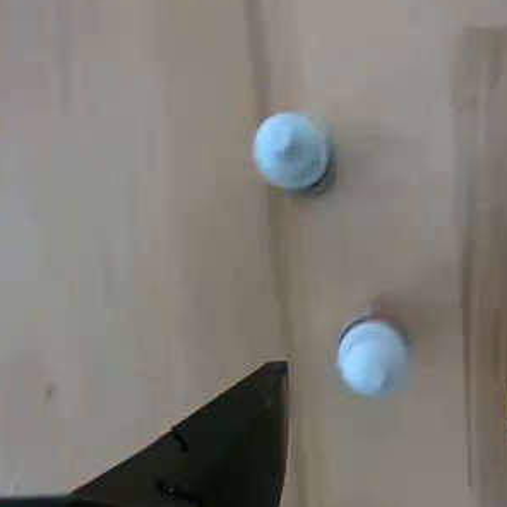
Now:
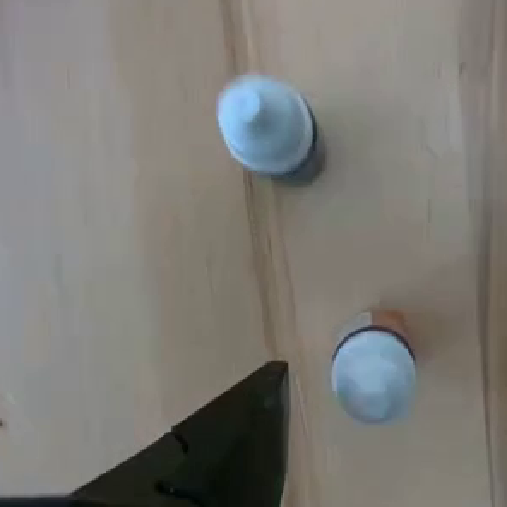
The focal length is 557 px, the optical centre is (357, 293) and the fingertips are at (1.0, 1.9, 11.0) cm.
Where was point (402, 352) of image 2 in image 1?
[396, 341]
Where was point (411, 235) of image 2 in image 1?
[407, 241]
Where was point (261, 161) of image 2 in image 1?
[285, 181]
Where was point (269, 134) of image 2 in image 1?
[295, 161]
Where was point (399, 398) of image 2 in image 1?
[392, 380]
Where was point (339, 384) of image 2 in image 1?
[342, 366]
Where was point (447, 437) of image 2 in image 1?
[432, 414]
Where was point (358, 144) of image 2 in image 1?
[365, 162]
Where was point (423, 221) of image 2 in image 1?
[417, 231]
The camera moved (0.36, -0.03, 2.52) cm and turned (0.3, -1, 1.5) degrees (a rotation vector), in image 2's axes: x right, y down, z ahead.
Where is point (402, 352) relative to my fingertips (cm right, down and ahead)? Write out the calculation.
Same point in image 1: (396, 341)
Lens distortion: small
With the camera's turn undone = (396, 341) rotated by (-0.3, 1, -1.5) degrees = (407, 343)
Parallax in y = 343 - 352 = -9 px, too small to triangulate
Depth ≈ 11.5 cm
Right of the camera = (x - centre x) · depth / focal length = (402 - 357) · 11.5 / 557 = 0.9 cm
Down from the camera = (y - centre y) · depth / focal length = (352 - 293) · 11.5 / 557 = 1.2 cm
Offset = (right, down, depth) - fingertips = (0.9, 1.2, 11.5) - (1.0, 1.9, 11.0) = (-0.1, -0.7, 0.5) cm
Between the fingers? maybe
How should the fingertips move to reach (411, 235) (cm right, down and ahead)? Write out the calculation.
Same point in image 1: (407, 241)
Lens distortion: small
With the camera's turn undone = (407, 241) rotated by (-0.3, 1, -1.5) degrees = (415, 242)
Parallax in y = 242 - 235 = 7 px, too small to triangulate
Depth ≈ 14.4 cm
Right of the camera = (x - centre x) · depth / focal length = (411 - 357) · 14.4 / 557 = 1.4 cm
Down from the camera = (y - centre y) · depth / focal length = (235 - 293) · 14.4 / 557 = -1.5 cm
Offset = (right, down, depth) - fingertips = (1.4, -1.5, 14.4) - (1.0, 1.9, 11.0) = (0.4, -3.4, 3.4) cm
Between the fingers? no
